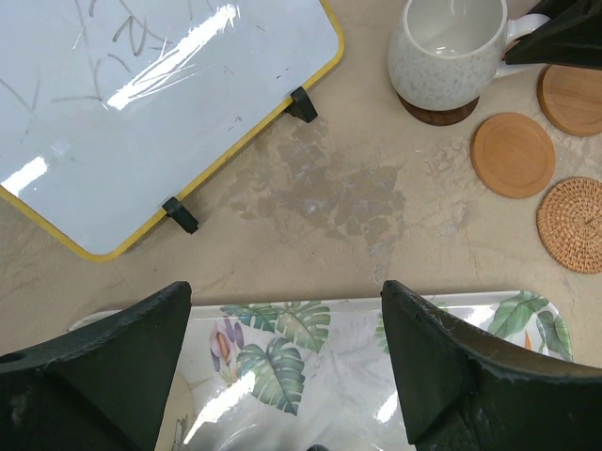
Question: If the dark brown round wooden coaster @ [452, 116] were nudged away from the picture's centre line, which way would it travel, left or right?
Answer: right

Question: If this photo were cut into a left photo and a right photo, which one, right or left, would the off-white cup @ [448, 44] mostly fit into?
Answer: right

Question: From which side should air be blown at the off-white cup @ [448, 44] to move it away from the photo's middle, right or left?
Answer: left

